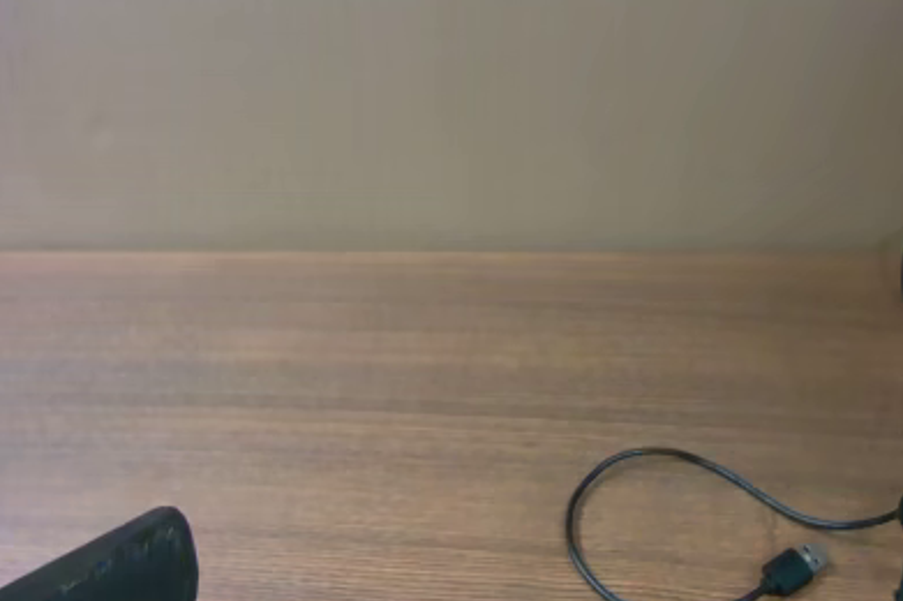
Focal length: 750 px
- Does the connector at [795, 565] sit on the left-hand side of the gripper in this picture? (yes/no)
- No.
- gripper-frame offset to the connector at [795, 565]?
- 10.0 centimeters right; 17.5 centimeters down; 16.8 centimeters forward.
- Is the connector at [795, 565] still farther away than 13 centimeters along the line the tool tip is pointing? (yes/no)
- Yes.
